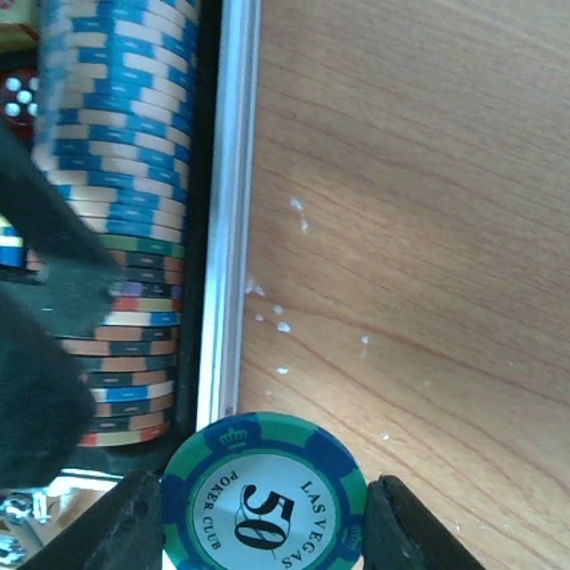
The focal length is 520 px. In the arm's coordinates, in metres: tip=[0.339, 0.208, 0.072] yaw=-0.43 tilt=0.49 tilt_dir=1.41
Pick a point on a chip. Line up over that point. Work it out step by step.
Chip: at (263, 492)
Going straight down, the gripper lands at: (268, 494)
Error right in the picture ≈ -0.001 m
Error up in the picture ≈ 0.002 m
Picture right, in the arm's axes = (cos(yaw), sin(yaw)) = (cos(-0.43), sin(-0.43)) = (0.909, -0.417)
Picture up, in the arm's axes = (-sin(yaw), cos(yaw)) = (0.417, 0.909)
Move = error right · picture right + error up · picture up = -0.001 · (0.909, -0.417) + 0.002 · (0.417, 0.909) = (0.000, 0.002) m
New position = tip + move = (0.339, 0.208) + (0.000, 0.002) = (0.339, 0.210) m
Distance to move = √(0.000² + 0.002²) = 0.002 m
Lined up before the move (within 0.02 m)? 0.002 < 0.02, so yes
